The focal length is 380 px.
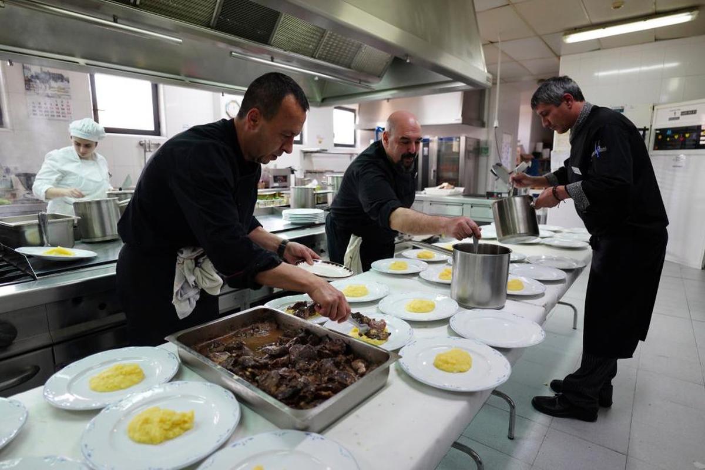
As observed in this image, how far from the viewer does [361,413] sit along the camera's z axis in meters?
0.85

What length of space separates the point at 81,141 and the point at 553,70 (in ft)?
22.7

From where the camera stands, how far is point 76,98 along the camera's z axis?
4000 millimetres

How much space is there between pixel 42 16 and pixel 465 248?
2.13 meters

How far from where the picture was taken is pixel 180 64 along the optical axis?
2283 mm

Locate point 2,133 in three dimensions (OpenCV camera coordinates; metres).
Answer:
(-3.29, -0.95, 3.54)

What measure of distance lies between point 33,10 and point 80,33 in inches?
14.8

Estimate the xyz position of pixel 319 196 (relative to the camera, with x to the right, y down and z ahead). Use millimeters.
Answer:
(-326, -385, 3775)

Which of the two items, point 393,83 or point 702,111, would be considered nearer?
point 393,83

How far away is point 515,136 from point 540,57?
236 cm

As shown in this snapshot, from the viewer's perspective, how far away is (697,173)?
4.74m

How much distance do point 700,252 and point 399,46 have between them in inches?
207

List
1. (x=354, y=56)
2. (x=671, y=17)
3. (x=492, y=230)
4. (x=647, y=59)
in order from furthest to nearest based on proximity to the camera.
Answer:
(x=647, y=59)
(x=671, y=17)
(x=492, y=230)
(x=354, y=56)

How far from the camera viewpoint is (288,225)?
2943 millimetres

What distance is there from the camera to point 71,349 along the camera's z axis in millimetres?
1638

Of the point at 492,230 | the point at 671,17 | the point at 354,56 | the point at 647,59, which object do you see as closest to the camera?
the point at 354,56

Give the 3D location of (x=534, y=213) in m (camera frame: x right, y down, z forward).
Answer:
(0.90, -0.11, 1.86)

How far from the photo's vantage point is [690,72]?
4.94 m

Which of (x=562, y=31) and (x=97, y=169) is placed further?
(x=562, y=31)

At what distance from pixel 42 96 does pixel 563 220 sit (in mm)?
6783

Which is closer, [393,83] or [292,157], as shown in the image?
[393,83]

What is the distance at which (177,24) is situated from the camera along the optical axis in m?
1.68

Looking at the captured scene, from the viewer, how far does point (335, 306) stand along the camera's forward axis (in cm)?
107
